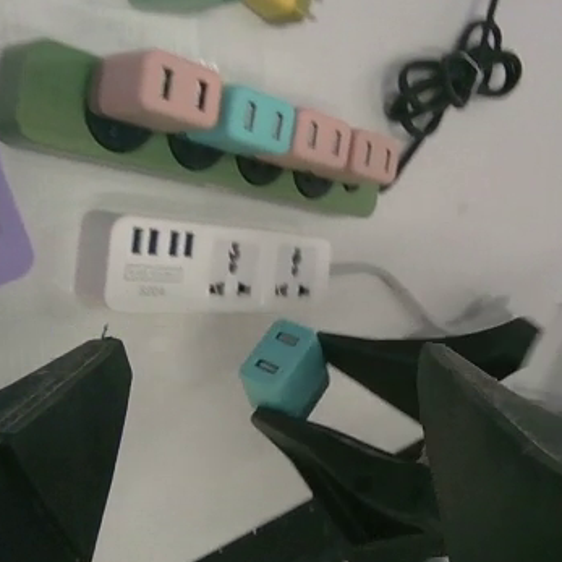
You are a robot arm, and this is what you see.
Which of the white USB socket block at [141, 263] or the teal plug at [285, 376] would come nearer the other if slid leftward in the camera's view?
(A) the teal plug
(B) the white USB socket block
A
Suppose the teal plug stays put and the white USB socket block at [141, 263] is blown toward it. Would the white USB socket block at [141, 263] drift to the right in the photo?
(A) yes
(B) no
A
